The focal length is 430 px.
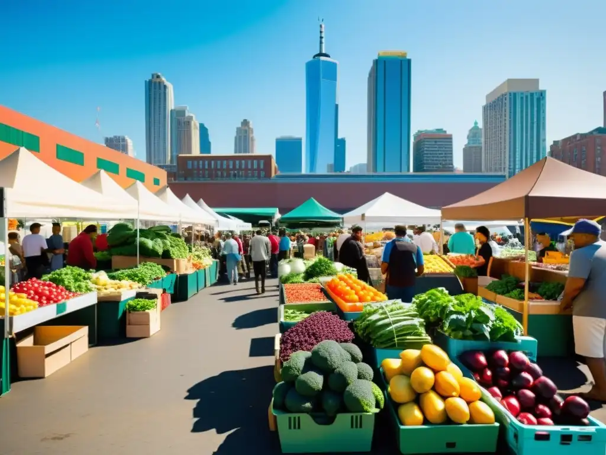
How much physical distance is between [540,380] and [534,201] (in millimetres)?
3019

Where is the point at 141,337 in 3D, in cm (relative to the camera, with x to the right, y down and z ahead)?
(-266, 181, 708)

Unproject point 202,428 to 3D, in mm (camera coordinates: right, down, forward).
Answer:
(-884, 1772, 3789)

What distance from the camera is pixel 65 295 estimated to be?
612 cm

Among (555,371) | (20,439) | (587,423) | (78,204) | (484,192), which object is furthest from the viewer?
(484,192)

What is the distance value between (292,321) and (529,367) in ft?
8.35

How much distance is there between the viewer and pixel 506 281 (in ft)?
24.1

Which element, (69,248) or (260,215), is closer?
(69,248)

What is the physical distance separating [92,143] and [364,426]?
35913 mm

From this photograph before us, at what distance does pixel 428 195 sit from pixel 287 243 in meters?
46.3

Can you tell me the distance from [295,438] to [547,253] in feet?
30.0

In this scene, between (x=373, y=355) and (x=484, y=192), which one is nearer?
(x=373, y=355)

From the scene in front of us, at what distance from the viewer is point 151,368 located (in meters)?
5.50

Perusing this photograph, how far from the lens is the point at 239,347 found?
651cm

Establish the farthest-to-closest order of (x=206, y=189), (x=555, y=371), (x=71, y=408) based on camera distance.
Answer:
(x=206, y=189)
(x=555, y=371)
(x=71, y=408)

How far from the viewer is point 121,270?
30.1 ft

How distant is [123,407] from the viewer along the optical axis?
13.9 ft

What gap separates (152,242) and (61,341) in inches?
209

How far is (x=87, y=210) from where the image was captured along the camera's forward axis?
6.95 m

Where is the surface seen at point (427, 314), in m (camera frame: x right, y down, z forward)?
(1.24, 0.87, 4.27)

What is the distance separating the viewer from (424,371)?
3.22m

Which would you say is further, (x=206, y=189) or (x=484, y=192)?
(x=206, y=189)

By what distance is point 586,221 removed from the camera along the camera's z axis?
4.64 metres
